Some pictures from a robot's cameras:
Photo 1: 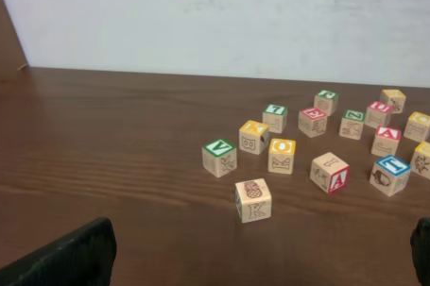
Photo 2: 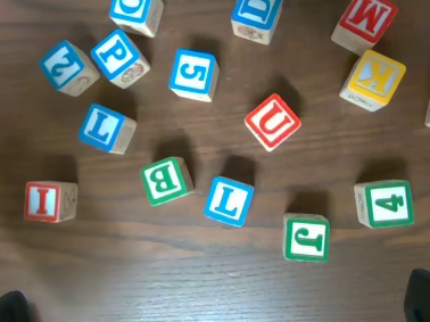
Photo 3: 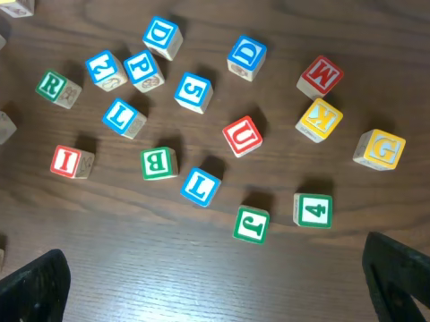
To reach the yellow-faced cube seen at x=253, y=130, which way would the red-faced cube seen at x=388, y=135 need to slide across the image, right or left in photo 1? Left
